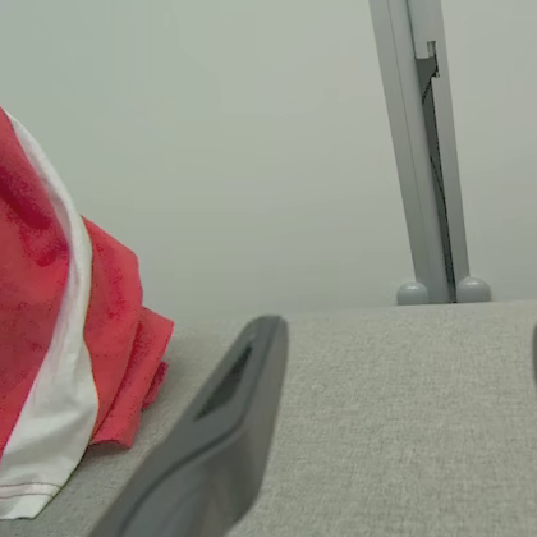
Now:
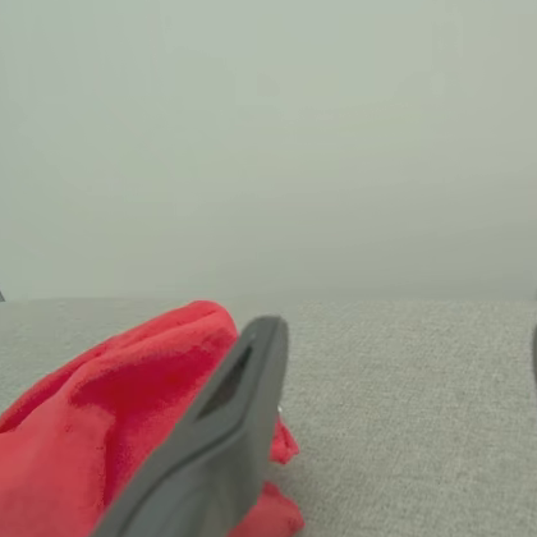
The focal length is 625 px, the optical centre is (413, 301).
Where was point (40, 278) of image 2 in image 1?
out of view
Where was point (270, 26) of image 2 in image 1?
[96, 42]
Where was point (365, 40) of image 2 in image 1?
[197, 54]
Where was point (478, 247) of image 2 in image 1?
[335, 257]
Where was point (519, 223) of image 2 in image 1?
[372, 231]
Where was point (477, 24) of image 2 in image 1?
[309, 36]
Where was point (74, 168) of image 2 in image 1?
out of view
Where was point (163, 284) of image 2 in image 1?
hidden
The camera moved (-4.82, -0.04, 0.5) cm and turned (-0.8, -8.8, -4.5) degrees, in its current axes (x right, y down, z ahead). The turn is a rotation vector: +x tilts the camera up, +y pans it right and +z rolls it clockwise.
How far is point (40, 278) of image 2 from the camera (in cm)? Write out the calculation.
In image 1: out of view, so can't triangulate
Depth by eye ≈ 100.1 cm
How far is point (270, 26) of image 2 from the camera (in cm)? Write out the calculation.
In image 1: (96, 42)
Lens distortion: small
Without the rotation = (96, 42) rotated by (0.8, 8.8, 4.5) degrees = (227, 28)
Disparity in x = 227 - 270 = -43 px
Pixels from centre = 227 - 413 = -186 px
Depth = (focal length × move right - pixels from centre × move ahead) / disparity = (625 × (-4.82) - (-186) × 0.5) / (-43) = (-3012.5 - (-93)) / (-43) = -2919.5 / (-43) = 67.9 cm
